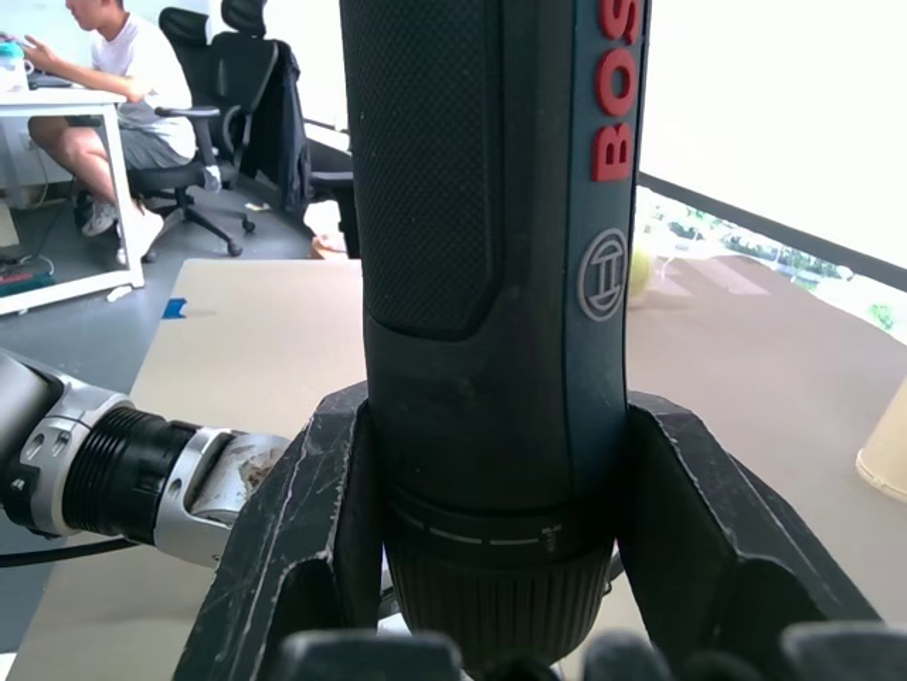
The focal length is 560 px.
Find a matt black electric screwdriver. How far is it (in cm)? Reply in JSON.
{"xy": [496, 109], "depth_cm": 5.7}
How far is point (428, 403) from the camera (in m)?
0.070
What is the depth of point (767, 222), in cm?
95.1
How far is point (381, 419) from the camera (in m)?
0.077
